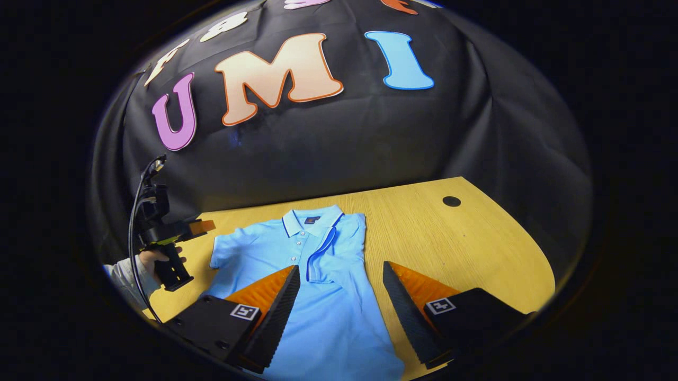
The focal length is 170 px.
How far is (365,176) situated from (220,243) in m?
0.511

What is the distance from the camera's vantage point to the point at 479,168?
1.726 feet

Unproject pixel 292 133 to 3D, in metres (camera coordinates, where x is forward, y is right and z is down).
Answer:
(0.430, -0.132, -0.194)

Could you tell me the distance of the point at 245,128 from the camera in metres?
0.402

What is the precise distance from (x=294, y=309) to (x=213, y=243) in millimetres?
384

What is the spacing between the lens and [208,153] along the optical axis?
42.8 centimetres

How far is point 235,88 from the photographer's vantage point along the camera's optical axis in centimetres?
31.9

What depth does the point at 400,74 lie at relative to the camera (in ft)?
1.141

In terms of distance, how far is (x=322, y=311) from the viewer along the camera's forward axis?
8.49 inches

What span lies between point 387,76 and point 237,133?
47.6 cm

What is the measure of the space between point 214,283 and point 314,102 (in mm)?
585

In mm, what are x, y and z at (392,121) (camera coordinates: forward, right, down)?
(426, 152, -238)

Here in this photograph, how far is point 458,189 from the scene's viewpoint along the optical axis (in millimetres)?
453

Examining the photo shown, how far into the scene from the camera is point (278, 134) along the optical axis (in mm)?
428

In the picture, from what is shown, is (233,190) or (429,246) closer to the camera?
(429,246)

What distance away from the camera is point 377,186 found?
545mm

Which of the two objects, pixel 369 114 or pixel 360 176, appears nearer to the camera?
pixel 369 114

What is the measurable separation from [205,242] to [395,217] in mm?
606

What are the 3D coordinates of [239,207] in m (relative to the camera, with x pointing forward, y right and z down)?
(0.580, -0.394, 0.058)

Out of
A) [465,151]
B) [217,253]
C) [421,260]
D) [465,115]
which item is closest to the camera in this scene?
[421,260]

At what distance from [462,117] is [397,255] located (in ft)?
1.850

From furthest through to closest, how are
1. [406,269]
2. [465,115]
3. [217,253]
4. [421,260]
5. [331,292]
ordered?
[465,115] → [217,253] → [421,260] → [331,292] → [406,269]

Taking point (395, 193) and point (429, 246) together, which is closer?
point (429, 246)
